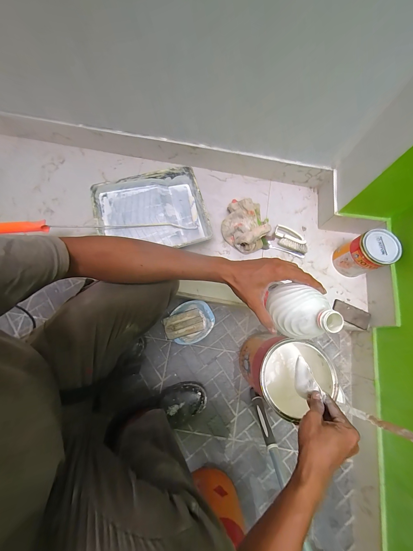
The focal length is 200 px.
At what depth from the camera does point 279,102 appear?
1.598 feet

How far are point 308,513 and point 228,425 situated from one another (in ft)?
1.307

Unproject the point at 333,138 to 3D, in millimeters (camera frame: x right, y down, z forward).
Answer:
(374, -404, 593)

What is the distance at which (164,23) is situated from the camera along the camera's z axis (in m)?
0.269

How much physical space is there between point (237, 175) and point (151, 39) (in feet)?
1.602

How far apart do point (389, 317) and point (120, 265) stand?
72.9 cm

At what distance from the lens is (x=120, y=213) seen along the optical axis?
0.668m

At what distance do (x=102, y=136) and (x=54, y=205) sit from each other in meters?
0.301

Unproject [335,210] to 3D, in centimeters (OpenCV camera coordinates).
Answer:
(41.1, -20.6, 63.9)

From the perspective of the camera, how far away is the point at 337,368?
67.5 centimetres

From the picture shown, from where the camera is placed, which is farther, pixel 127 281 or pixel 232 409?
pixel 232 409

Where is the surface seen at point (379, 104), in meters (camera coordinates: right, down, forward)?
(0.437, -0.432, 0.507)

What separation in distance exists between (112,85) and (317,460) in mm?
889

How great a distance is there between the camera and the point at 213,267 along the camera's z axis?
0.347 meters

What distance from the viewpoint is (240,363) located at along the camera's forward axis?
63.8cm

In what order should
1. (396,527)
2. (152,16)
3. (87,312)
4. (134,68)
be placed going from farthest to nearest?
(396,527) > (134,68) > (87,312) > (152,16)

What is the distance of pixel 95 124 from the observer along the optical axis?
0.675 m

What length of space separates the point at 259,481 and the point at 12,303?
2.507ft

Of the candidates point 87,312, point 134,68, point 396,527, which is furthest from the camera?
point 396,527

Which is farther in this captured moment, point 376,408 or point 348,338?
point 348,338

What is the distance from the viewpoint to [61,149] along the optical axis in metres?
0.765

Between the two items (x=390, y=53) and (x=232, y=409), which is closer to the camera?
(x=390, y=53)

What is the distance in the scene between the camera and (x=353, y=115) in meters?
0.534
